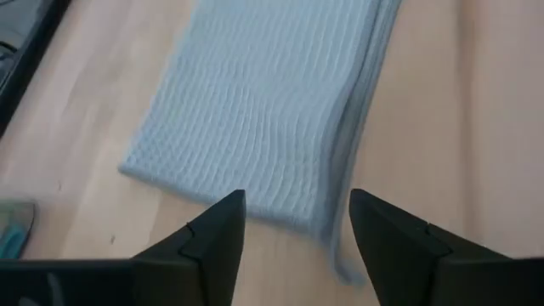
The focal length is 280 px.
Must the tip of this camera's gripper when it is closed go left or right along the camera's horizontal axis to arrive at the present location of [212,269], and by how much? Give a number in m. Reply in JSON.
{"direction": "left", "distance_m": 0.025}

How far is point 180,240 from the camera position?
0.07 metres

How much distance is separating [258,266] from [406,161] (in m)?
0.10

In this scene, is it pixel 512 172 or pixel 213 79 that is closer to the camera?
pixel 512 172

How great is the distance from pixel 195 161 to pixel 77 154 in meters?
0.15

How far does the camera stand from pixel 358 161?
0.525 feet

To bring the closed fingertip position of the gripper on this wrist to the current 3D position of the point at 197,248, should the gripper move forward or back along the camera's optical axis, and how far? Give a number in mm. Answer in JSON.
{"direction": "back", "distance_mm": 48}

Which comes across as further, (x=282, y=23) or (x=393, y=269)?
(x=282, y=23)

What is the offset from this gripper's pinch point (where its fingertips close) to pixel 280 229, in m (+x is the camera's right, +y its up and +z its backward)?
(-0.007, -0.025, -0.054)

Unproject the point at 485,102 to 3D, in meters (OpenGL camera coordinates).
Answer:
(0.112, 0.028, -0.145)

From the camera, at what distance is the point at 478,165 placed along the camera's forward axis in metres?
0.14

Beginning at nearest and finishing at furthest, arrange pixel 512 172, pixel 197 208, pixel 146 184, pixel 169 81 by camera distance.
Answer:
pixel 512 172, pixel 197 208, pixel 146 184, pixel 169 81

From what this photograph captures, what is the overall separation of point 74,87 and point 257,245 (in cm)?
30.2

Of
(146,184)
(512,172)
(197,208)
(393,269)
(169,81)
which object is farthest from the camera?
(169,81)

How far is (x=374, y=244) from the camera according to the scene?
0.09 meters

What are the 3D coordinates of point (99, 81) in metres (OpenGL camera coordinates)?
(-0.194, 0.083, -0.302)

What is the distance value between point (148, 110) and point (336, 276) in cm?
21.0

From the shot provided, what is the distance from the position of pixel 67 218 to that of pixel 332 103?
0.25 meters

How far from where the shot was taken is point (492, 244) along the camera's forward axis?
12.3 cm

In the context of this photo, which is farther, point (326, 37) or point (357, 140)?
point (326, 37)

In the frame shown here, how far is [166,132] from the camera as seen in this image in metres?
0.23

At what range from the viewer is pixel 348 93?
0.585ft

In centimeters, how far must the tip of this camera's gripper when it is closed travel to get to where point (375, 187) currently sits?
6.2

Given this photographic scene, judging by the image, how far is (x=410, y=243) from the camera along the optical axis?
6.7 centimetres

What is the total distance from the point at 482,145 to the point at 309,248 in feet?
0.34

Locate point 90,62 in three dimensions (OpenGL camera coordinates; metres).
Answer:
(-0.219, 0.111, -0.325)

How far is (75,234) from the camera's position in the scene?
0.756ft
